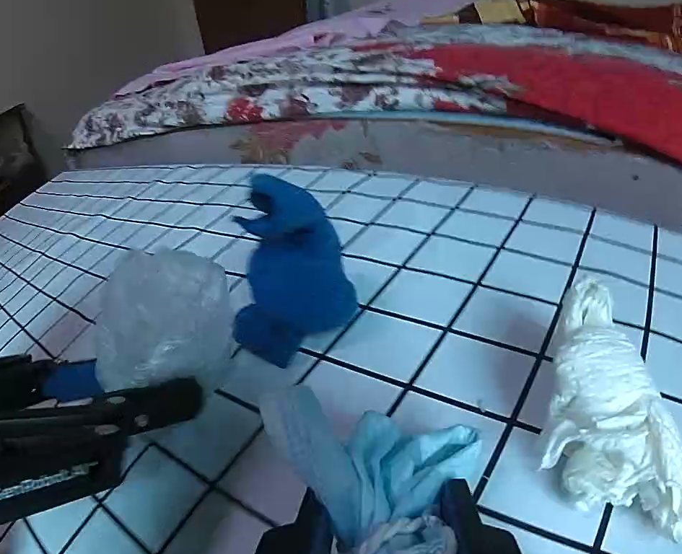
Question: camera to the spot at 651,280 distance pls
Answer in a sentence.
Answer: The depth of the spot at 651,280 is 20.2 centimetres.

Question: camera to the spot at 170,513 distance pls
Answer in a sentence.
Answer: The depth of the spot at 170,513 is 14.7 centimetres.

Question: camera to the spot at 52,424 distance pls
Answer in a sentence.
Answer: The depth of the spot at 52,424 is 10.9 centimetres.

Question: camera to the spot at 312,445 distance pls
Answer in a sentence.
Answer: The depth of the spot at 312,445 is 10.2 centimetres.

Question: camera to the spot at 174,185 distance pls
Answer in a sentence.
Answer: The depth of the spot at 174,185 is 47.3 centimetres.

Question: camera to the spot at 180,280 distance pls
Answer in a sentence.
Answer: The depth of the spot at 180,280 is 15.4 centimetres.

